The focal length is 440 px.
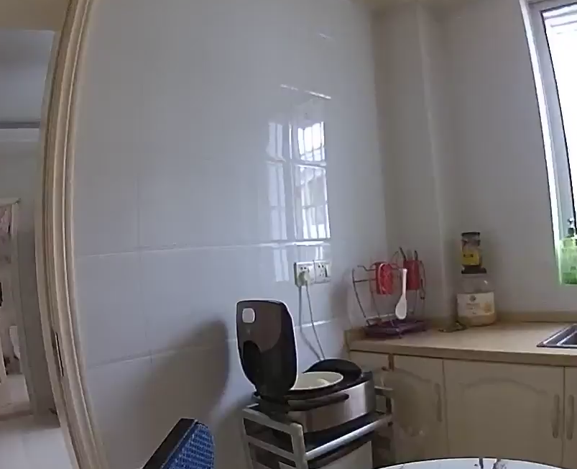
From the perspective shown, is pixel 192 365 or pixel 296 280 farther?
pixel 296 280

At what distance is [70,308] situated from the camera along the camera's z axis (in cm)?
106.7

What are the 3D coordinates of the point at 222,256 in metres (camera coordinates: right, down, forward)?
(-0.198, 0.061, 1.366)

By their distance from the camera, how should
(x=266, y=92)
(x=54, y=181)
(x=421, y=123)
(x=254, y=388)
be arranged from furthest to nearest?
1. (x=421, y=123)
2. (x=266, y=92)
3. (x=254, y=388)
4. (x=54, y=181)

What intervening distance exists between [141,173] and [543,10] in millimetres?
1760

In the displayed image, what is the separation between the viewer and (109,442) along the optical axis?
3.434ft

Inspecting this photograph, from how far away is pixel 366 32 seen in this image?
1.97m

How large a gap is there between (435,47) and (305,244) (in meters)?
1.10

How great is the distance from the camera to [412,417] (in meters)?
1.42

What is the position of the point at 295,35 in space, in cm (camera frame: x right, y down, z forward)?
(-0.6, -77.8, 169.2)

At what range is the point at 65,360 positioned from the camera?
1.03 m

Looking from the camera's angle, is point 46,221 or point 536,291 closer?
point 46,221

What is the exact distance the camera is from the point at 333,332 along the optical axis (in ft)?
5.21

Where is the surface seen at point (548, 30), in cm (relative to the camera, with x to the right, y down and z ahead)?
(106.3, -94.8, 164.6)

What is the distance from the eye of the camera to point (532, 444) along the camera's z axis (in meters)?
1.10

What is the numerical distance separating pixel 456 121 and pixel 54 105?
1.55 meters

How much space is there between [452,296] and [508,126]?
737 mm

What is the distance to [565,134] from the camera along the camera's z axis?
1586 millimetres

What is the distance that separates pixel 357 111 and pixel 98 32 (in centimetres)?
108.0

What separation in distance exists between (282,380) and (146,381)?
373 millimetres

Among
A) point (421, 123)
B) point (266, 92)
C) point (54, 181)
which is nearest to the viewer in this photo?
point (54, 181)

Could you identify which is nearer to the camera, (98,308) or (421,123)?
(98,308)

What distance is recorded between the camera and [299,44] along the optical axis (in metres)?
1.70
